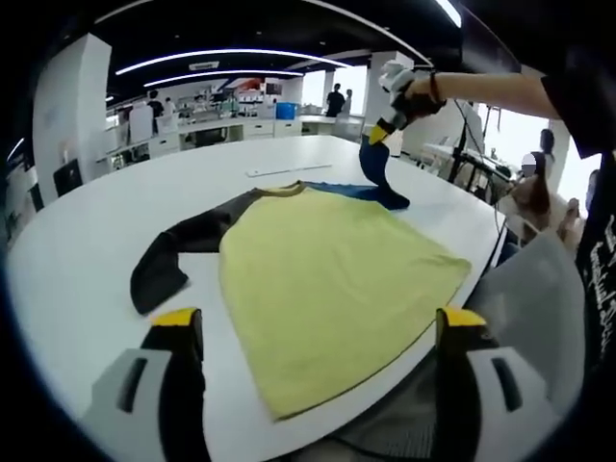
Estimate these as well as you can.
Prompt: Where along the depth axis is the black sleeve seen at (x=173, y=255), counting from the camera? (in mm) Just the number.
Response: 258

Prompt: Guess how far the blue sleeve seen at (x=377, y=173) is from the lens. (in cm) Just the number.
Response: 44.4

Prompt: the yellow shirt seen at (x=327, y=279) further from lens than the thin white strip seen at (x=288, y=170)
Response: No

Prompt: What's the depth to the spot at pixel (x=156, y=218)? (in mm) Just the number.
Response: 344

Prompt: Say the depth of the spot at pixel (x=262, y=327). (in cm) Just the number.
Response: 19.6

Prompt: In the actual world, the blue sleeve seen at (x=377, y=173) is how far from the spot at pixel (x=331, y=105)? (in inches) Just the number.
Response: 201.0

